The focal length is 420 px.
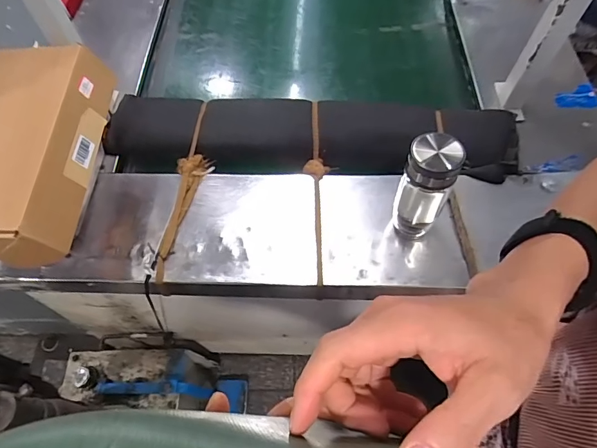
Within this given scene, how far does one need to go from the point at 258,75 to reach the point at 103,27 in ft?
1.566

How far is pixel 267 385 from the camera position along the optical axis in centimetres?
130.4

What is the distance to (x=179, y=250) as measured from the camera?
73.7 centimetres

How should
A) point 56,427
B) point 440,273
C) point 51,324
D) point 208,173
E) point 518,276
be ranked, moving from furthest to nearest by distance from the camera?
1. point 51,324
2. point 208,173
3. point 440,273
4. point 518,276
5. point 56,427

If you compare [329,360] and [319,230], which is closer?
[329,360]

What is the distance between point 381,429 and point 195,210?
2.029 feet

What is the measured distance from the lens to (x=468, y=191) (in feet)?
2.602

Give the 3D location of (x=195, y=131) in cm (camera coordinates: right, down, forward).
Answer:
(-21.1, -18.9, 84.2)

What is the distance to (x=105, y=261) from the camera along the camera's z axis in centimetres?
73.0

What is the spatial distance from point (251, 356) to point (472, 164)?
0.907 m

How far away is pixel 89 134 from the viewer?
2.213ft

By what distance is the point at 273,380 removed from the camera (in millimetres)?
1315

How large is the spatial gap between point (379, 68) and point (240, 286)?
2.008ft

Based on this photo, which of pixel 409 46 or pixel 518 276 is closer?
pixel 518 276

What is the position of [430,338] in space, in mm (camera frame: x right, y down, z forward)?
(67, 59, 217)

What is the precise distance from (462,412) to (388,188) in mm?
642

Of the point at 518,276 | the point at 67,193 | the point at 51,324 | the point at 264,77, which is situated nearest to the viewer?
the point at 518,276

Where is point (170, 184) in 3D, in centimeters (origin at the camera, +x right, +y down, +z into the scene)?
(-26.0, -8.0, 82.7)

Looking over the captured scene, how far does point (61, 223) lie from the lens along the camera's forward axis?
59.9 centimetres

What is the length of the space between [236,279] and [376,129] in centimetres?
42.2

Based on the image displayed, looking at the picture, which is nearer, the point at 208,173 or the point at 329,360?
the point at 329,360

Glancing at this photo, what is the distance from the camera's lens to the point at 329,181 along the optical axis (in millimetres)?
821

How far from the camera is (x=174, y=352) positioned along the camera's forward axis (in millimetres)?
1092
